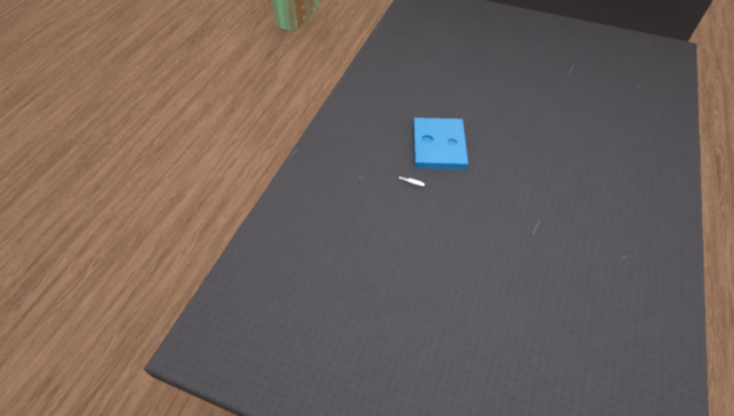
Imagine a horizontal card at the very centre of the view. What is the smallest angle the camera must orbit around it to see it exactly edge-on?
53°
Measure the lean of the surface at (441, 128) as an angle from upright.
90°
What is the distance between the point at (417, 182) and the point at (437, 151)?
0.06 m
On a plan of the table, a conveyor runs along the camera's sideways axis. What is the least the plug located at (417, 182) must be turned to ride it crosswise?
68°
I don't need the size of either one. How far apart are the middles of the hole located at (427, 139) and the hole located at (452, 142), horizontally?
0.04 m
